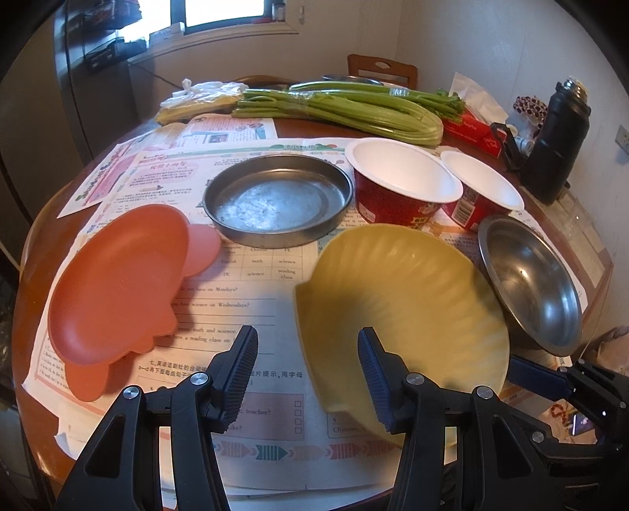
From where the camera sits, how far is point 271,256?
185 mm

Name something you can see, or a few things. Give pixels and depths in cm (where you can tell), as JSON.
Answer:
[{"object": "yellow shell plate", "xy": [409, 311], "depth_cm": 15.7}, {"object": "orange plate", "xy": [118, 283], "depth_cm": 15.5}, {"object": "newspaper sheets", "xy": [236, 299], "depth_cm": 16.2}, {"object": "round table", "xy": [28, 275]}]

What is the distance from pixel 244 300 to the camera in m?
0.161

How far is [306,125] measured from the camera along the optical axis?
0.375 meters

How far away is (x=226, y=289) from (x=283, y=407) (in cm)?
9.0

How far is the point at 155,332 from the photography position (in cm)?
11.6

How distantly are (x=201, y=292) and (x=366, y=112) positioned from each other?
0.369 meters

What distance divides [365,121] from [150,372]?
437 mm

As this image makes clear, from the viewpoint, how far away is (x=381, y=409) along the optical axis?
0.074m

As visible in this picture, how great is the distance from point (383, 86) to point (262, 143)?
312 mm

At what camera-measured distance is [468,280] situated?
15.1cm

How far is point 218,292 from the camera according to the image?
0.539 ft

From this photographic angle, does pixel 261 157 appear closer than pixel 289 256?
No

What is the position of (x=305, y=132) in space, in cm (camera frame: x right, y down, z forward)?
(-0.8, -22.4, 35.3)

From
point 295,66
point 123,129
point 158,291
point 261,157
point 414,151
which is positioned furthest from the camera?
point 295,66

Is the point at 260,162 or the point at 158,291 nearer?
the point at 158,291

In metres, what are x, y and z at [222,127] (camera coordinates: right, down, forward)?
(-0.162, -0.259, 0.371)

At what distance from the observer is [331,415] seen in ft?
0.388
